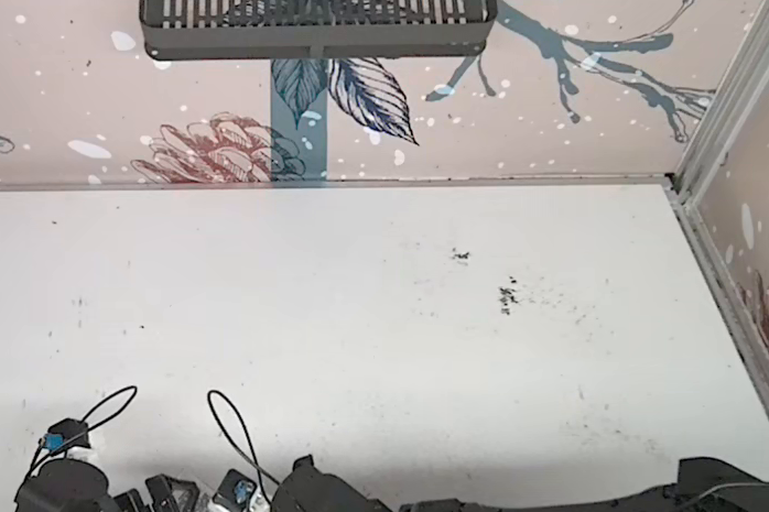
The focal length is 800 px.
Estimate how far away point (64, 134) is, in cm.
123.4
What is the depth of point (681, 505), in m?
0.493
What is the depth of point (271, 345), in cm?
105.8
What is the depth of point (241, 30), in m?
1.093
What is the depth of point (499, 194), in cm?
127.2
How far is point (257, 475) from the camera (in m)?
0.734
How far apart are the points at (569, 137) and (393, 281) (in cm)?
38.1
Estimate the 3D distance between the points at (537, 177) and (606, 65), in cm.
22.0
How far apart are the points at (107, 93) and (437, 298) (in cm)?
56.2
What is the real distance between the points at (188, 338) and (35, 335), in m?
0.209
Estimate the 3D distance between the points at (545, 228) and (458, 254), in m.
0.154
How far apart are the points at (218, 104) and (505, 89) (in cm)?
42.3
